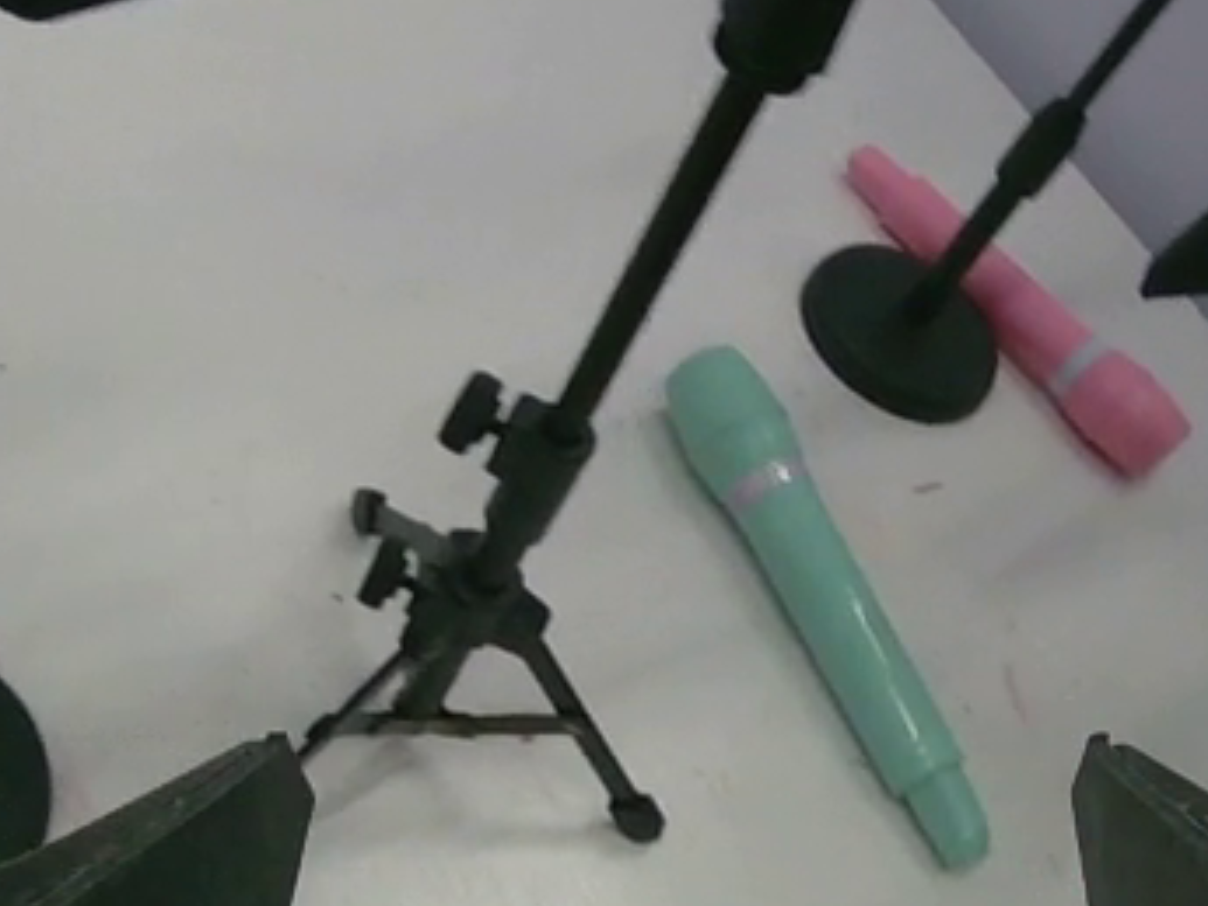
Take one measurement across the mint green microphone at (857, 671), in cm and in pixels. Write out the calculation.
True size ≈ 23.0 cm
Edge pixels: (696, 359), (959, 866)
Size in pixels = √((959 - 696)² + (866 - 359)²) = 571 px
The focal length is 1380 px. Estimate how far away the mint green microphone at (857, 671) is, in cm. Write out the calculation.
Distance from the camera = focal length × true size / size in pixels = 1380 × 23.0 / 571 = 55.6 cm
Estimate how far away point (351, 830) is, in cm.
43.8
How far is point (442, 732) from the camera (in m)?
0.450
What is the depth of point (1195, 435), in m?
0.776
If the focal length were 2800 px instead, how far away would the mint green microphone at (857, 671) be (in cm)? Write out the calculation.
Distance from the camera = focal length × true size / size in pixels = 2800 × 23.0 / 571 = 112.8 cm
